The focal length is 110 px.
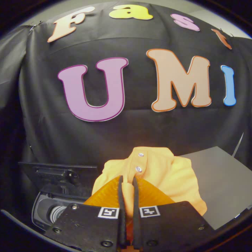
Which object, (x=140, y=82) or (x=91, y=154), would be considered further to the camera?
(x=91, y=154)

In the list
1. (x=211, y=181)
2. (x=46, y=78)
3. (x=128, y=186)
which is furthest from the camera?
(x=46, y=78)

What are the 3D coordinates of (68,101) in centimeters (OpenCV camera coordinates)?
(-25.4, -12.4, 45.6)

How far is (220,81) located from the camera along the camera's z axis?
1.293 feet

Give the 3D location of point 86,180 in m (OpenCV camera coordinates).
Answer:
(-0.127, 0.197, 0.309)

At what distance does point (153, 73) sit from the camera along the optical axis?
40.6cm

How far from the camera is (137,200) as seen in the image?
0.255 feet

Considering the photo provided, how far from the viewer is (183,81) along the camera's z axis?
41.0 centimetres

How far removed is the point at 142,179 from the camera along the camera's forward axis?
12.5 centimetres

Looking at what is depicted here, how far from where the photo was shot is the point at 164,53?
0.37m

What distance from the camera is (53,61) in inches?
14.58

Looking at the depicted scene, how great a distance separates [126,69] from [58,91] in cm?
31.7

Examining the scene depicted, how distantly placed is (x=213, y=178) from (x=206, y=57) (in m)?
0.59

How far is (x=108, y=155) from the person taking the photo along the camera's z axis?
0.55 m

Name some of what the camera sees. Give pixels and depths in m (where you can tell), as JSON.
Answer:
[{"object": "garment", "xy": [162, 175]}, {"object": "lid", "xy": [59, 175], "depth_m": 0.279}]

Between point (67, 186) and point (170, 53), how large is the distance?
71.5 cm

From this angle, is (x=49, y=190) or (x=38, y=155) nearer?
(x=49, y=190)

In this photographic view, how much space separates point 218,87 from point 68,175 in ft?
2.54
